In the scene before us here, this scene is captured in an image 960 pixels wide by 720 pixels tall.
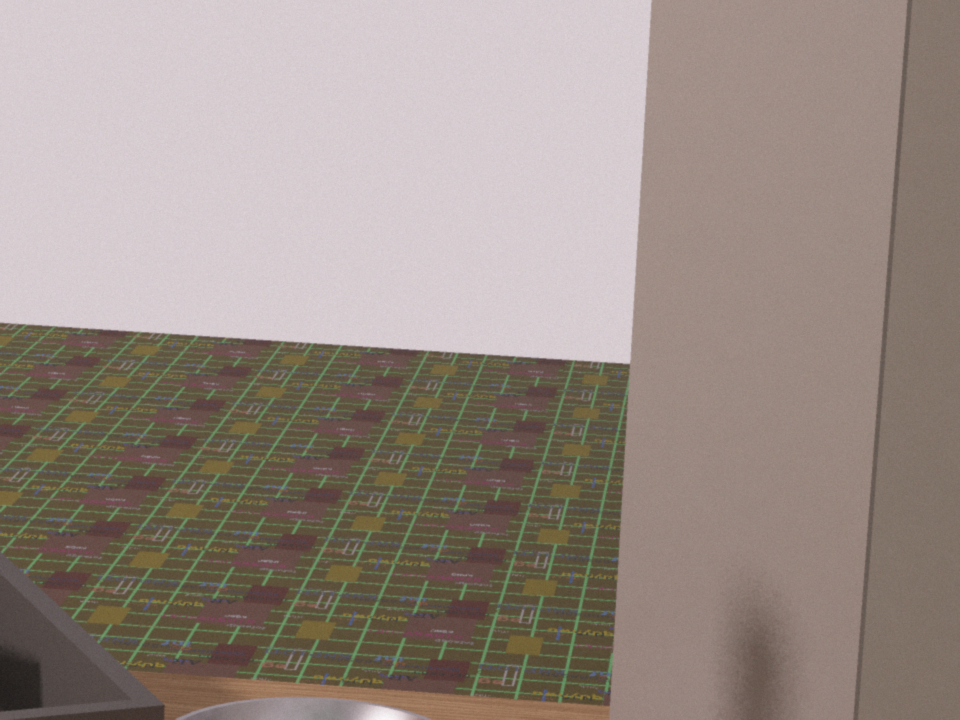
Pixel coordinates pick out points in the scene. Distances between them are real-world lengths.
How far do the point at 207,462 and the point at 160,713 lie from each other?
361.2cm

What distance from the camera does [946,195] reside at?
123.0cm

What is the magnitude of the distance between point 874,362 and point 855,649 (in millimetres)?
119

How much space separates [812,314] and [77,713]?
39.3 centimetres

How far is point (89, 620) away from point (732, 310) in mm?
2915

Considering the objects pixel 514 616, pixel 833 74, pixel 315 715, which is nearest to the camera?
pixel 833 74

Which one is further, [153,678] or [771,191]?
[153,678]

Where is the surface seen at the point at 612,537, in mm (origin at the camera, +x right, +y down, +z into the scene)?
(198, 265, 4737)

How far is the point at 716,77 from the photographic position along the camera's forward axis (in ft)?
4.538

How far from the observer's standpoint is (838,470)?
1.298 metres

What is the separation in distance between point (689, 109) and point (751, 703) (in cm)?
26.3

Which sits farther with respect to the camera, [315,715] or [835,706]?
[315,715]

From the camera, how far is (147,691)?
1486mm

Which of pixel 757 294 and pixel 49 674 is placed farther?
pixel 49 674

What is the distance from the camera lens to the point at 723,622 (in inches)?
55.01

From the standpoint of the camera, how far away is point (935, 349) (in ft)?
4.077

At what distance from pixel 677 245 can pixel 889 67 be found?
7.89 inches

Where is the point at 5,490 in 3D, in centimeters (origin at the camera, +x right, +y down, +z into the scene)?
(-72.3, 19.9, 483.7)

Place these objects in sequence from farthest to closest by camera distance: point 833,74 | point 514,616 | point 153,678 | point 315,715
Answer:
point 514,616, point 153,678, point 315,715, point 833,74

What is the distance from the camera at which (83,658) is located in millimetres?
1539

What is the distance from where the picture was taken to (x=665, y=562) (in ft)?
4.750

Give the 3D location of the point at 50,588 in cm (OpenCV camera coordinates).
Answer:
(-58.7, 31.2, 433.7)

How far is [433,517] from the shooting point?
480.1 cm
